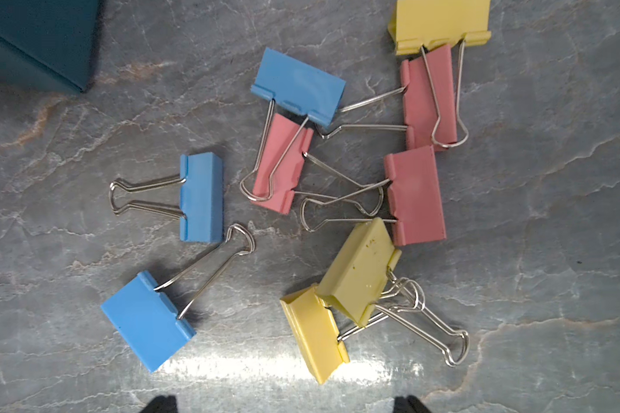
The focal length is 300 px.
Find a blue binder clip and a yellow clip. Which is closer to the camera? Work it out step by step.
Blue binder clip: at (155, 330), depth ≈ 18.3 cm
Yellow clip: at (351, 286), depth ≈ 16.0 cm
Comparison: 16.0 < 18.3
Closer: yellow clip
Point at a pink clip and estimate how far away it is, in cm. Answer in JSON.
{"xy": [415, 202], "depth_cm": 17.1}
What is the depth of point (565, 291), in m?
0.18
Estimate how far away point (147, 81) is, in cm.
19.7
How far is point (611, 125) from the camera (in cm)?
17.6
